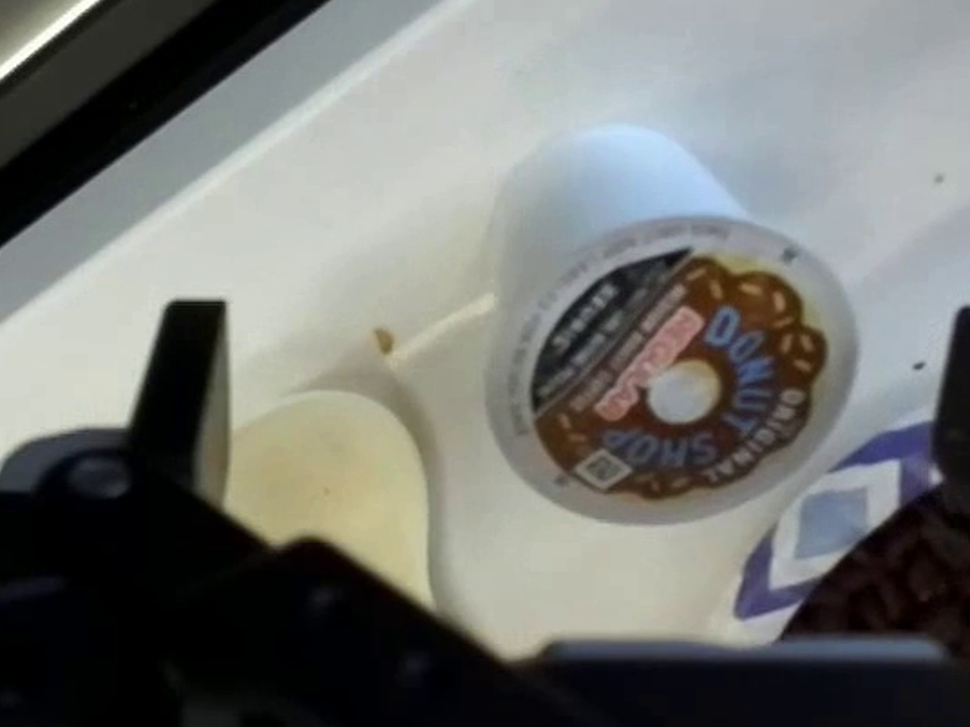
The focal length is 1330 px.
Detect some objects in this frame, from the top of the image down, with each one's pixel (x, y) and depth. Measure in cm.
1. cream plastic object: [661, 353]; 17.6 cm
2. cream plastic object: [339, 467]; 22.9 cm

